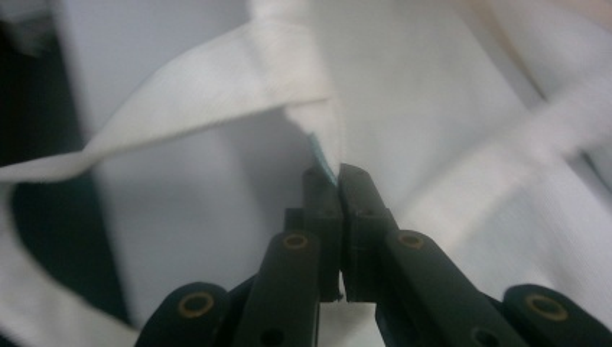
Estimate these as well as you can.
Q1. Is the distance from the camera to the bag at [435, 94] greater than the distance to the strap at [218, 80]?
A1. yes

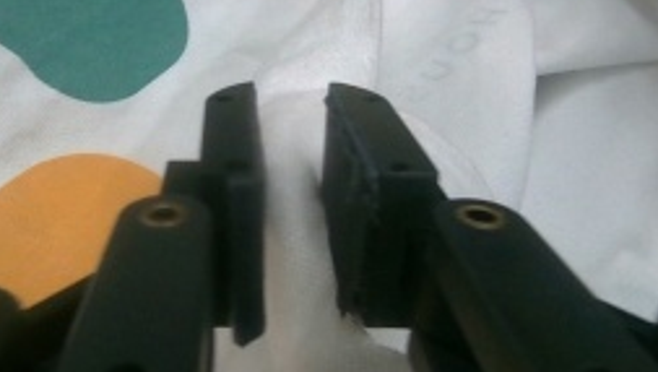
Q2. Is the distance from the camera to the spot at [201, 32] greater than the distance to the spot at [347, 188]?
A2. yes

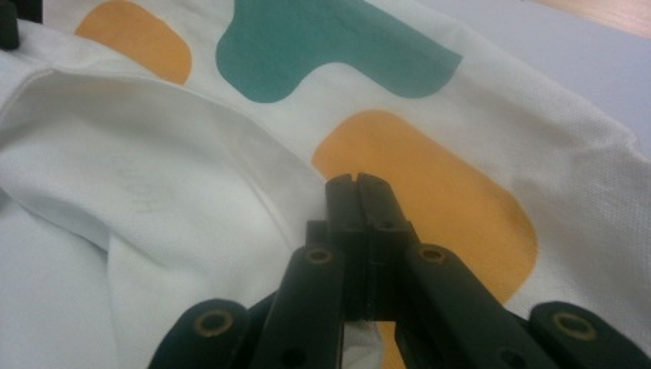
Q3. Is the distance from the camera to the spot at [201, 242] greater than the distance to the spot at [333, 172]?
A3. no

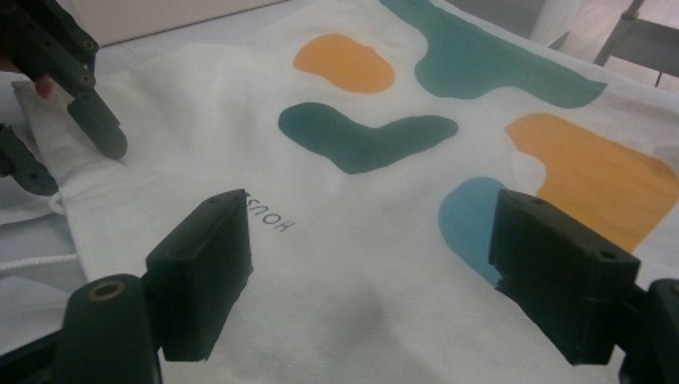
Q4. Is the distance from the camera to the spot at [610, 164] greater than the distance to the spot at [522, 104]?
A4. no

